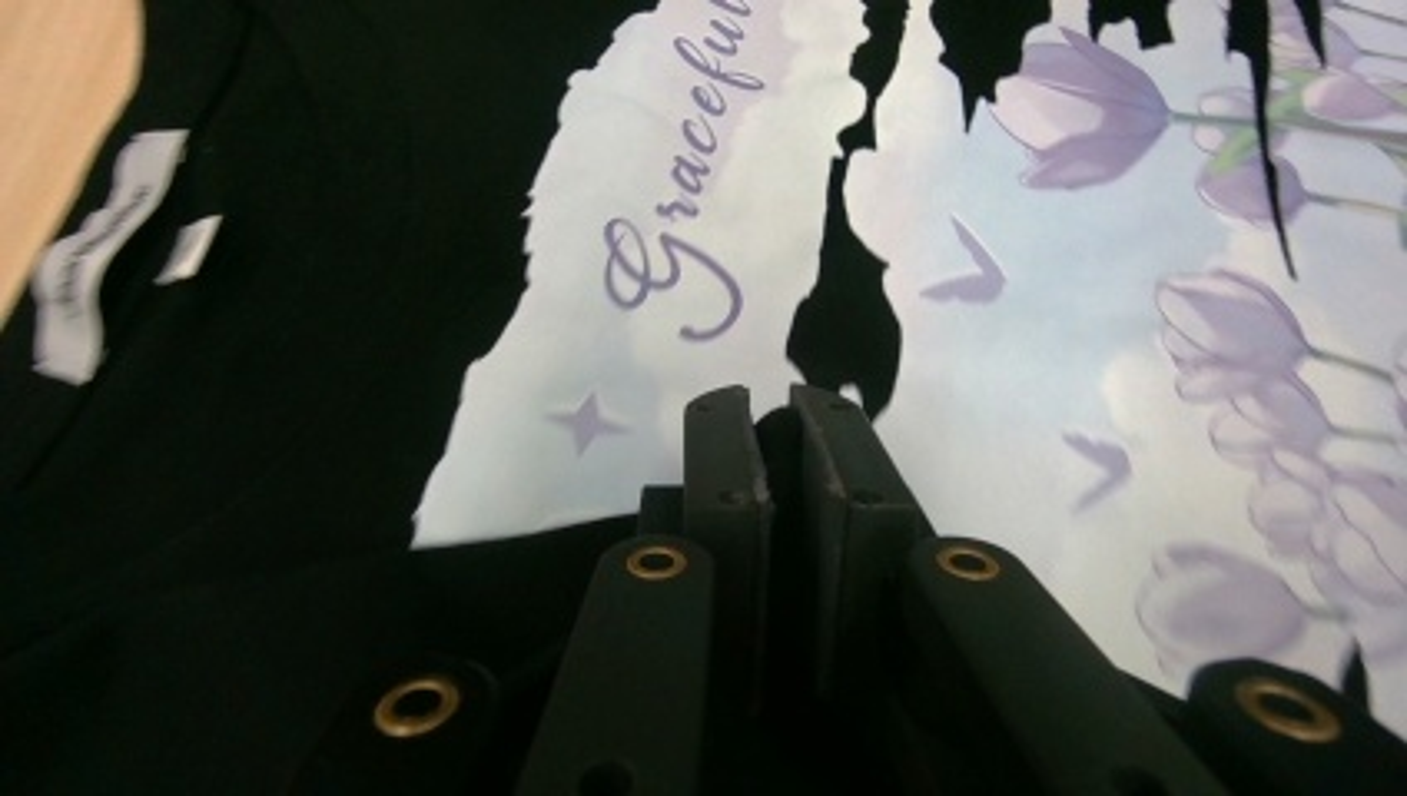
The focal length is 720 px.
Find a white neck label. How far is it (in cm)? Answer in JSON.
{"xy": [91, 273], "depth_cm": 14.5}
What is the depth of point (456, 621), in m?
0.096
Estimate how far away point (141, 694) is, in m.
0.096
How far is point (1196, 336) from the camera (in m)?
0.127
